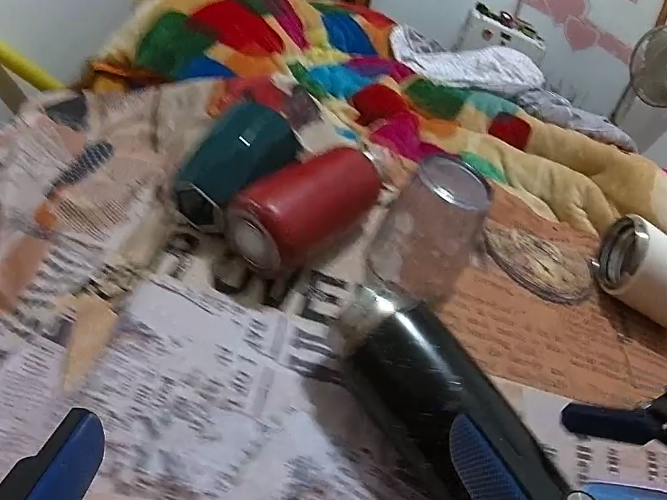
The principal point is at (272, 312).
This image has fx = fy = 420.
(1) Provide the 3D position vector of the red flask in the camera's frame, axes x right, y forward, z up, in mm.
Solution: 20, 258, 56
